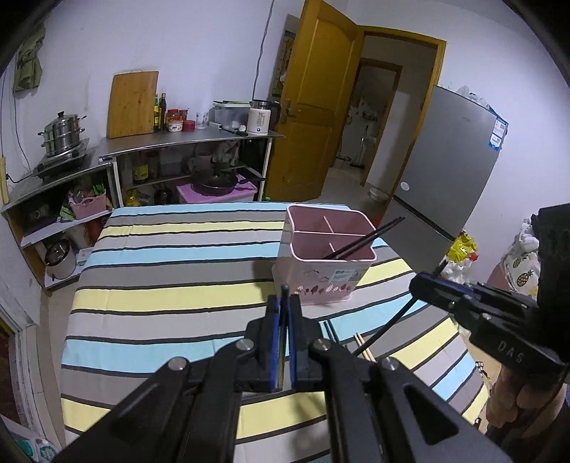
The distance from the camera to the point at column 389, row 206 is 1.254 m.
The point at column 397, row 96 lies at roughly 2.167 m from the camera.
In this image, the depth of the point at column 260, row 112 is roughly 1.189 m.
